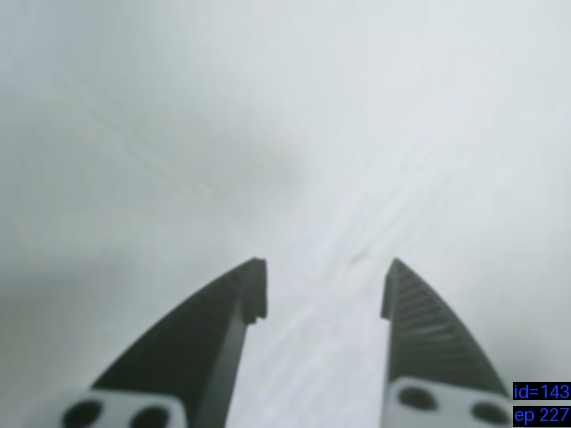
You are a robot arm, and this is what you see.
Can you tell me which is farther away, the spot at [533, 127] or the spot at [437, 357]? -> spot at [533, 127]
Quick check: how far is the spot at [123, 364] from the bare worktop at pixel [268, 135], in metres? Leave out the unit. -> 0.111
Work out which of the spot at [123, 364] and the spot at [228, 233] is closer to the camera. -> spot at [123, 364]
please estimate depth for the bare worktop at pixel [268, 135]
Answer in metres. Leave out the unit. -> 0.172
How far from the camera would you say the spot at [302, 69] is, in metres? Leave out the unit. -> 0.177
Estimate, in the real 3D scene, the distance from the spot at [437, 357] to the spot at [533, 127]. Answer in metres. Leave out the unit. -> 0.155
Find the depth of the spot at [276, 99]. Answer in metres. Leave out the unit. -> 0.174
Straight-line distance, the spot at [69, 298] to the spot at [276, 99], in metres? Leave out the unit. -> 0.114
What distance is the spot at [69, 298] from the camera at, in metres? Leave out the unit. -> 0.153
